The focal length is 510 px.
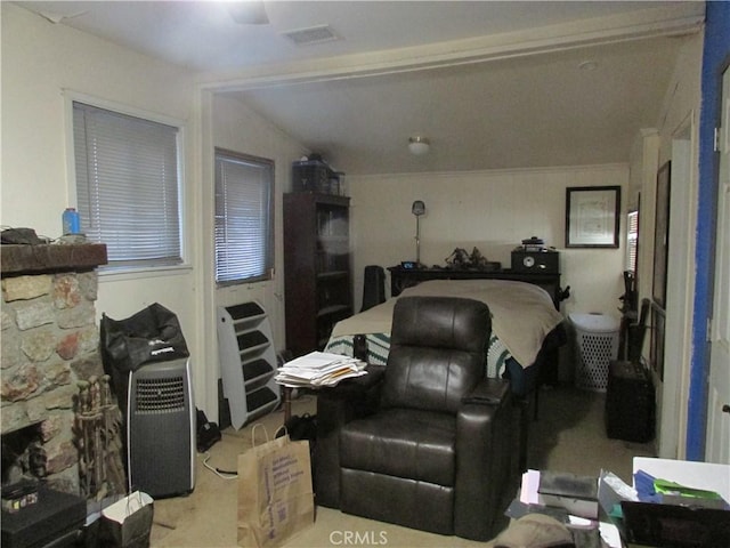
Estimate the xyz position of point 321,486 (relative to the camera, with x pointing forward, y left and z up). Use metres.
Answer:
(2.64, 0.23, -1.09)

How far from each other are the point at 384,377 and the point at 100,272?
67.1 inches

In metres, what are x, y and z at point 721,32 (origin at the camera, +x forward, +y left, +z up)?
(1.97, -1.36, 0.92)

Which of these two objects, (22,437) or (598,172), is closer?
(22,437)

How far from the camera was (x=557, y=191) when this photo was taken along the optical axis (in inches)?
198

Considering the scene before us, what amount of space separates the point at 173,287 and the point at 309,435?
133 centimetres

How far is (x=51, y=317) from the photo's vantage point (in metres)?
2.46

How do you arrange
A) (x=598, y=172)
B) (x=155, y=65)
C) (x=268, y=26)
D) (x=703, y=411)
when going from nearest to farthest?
(x=703, y=411) < (x=268, y=26) < (x=155, y=65) < (x=598, y=172)

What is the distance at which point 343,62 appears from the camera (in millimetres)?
3021

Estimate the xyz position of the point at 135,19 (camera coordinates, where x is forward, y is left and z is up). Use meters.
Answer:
(2.60, 1.16, 1.28)

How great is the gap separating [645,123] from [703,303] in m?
2.25

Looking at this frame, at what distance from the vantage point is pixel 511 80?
3.45 metres

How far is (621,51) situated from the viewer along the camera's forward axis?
2984 mm

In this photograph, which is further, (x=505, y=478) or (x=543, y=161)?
(x=543, y=161)

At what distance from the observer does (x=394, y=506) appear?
2.47 m

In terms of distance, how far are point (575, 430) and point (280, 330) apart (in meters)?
2.54

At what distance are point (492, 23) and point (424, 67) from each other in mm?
474

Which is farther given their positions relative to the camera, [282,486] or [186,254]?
[186,254]

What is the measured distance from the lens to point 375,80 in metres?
3.54

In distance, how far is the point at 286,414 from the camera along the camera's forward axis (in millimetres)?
2465

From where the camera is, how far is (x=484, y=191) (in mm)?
5277

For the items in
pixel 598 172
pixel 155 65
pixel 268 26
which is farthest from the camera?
pixel 598 172

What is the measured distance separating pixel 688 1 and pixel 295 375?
243 centimetres
